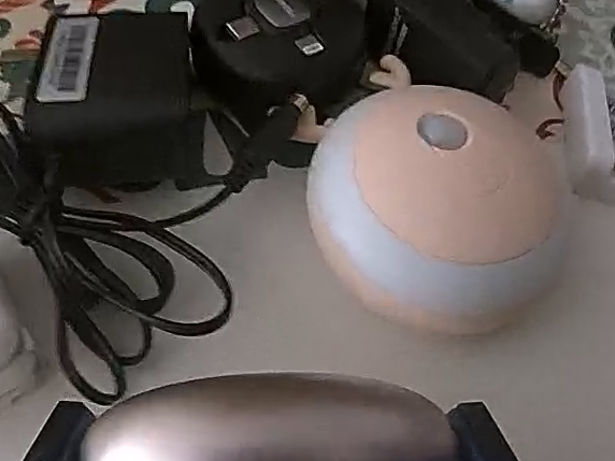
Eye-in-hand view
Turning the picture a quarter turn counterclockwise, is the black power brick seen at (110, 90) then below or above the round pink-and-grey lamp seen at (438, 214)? Below.
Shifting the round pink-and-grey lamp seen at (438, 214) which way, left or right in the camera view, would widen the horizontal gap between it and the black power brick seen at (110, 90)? Right.
